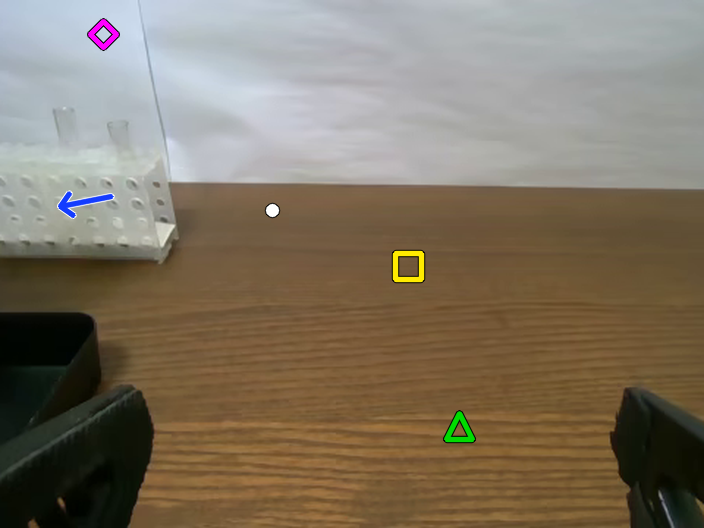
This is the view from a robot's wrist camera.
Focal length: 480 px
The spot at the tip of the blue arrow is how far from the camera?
44.0cm.
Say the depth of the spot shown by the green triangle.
30.2cm.
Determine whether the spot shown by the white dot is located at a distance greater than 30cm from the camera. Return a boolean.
True
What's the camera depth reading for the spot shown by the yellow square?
46.3cm.
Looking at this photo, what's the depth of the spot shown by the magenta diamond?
53.6cm.
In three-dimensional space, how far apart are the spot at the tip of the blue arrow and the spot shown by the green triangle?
38.7cm.
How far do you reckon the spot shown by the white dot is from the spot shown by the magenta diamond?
25.9cm.
